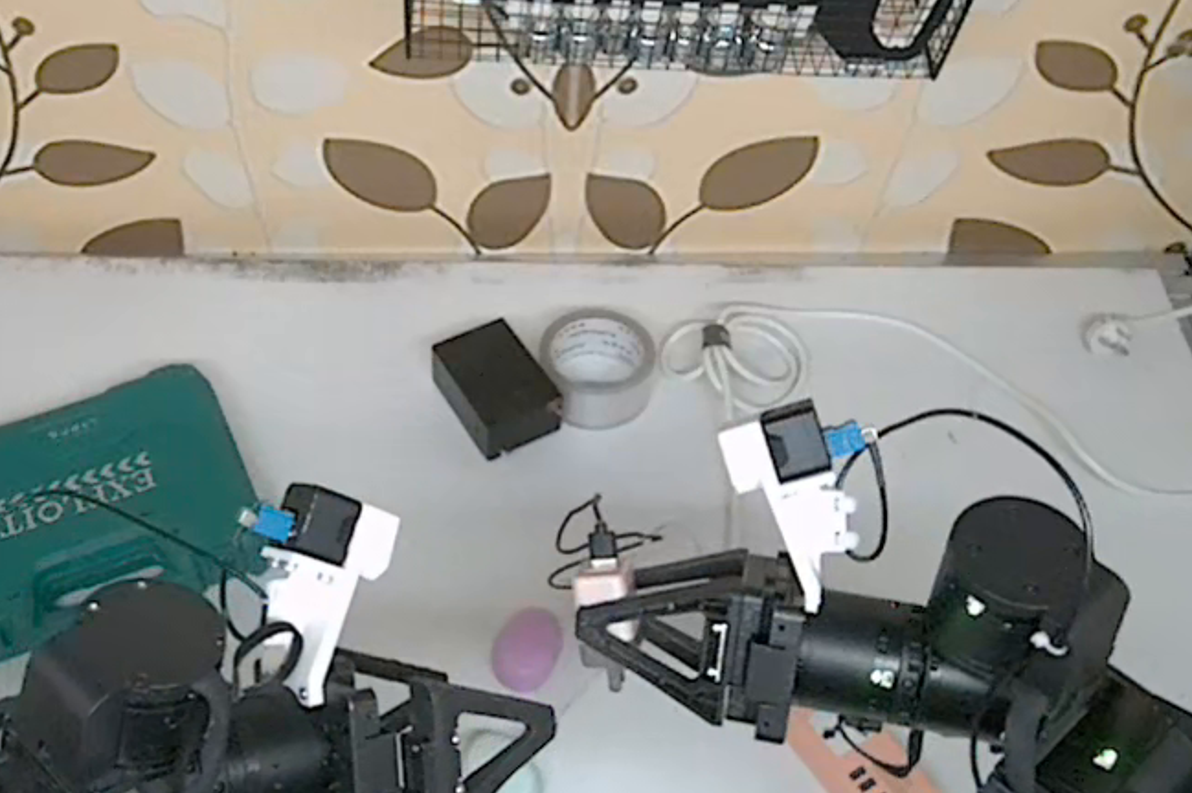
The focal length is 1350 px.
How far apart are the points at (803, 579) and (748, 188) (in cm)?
66.1
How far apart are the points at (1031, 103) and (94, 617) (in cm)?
93.0
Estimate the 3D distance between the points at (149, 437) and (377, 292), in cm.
25.3
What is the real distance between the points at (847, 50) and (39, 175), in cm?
70.3
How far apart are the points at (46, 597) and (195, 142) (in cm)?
41.1
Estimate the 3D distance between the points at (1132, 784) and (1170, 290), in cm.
79.4
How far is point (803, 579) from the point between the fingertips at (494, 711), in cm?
15.9
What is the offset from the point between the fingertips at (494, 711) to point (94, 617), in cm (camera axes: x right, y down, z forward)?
-14.7, -6.9, -15.1
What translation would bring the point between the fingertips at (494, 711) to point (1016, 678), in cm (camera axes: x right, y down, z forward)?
21.7, -3.2, -8.0
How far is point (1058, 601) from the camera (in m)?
0.532
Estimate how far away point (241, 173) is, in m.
1.189
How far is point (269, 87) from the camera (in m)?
1.117
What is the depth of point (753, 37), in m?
0.896
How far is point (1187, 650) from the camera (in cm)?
98.3
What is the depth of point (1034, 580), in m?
0.540
